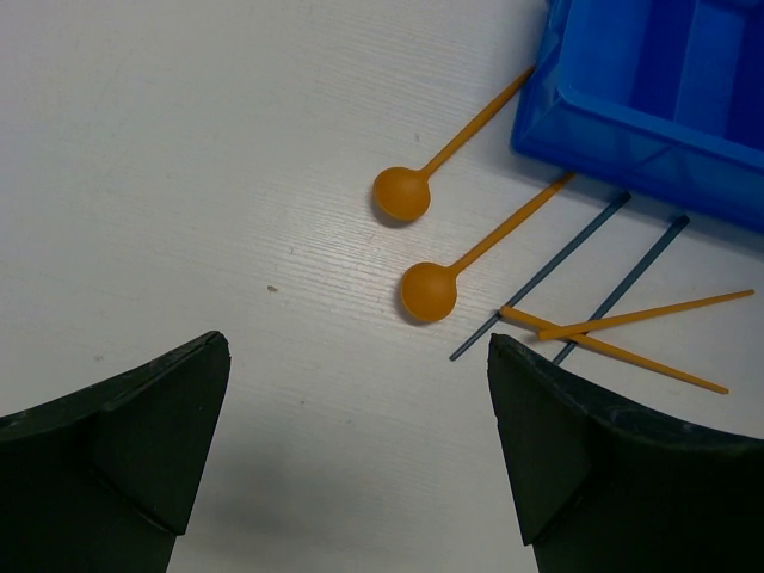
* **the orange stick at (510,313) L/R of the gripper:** Right
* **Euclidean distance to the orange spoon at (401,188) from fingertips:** 19.4 centimetres
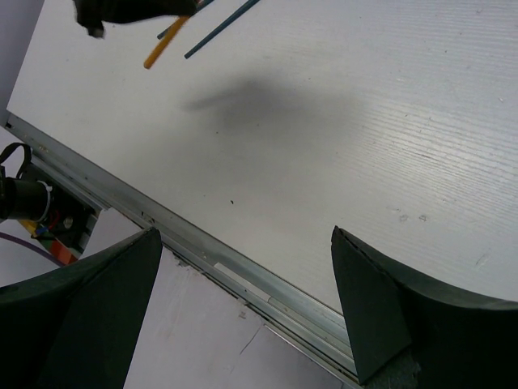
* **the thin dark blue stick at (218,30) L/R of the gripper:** Left
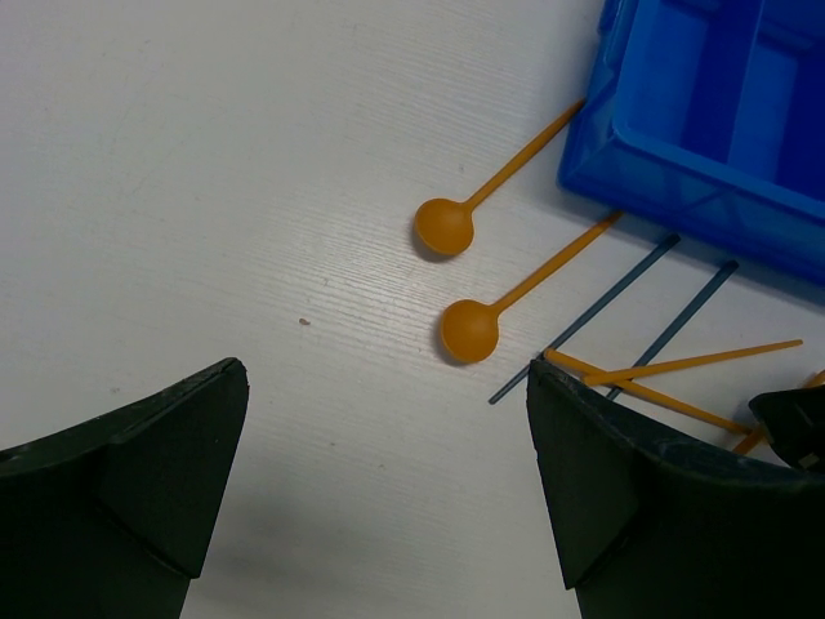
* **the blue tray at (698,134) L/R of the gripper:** Right
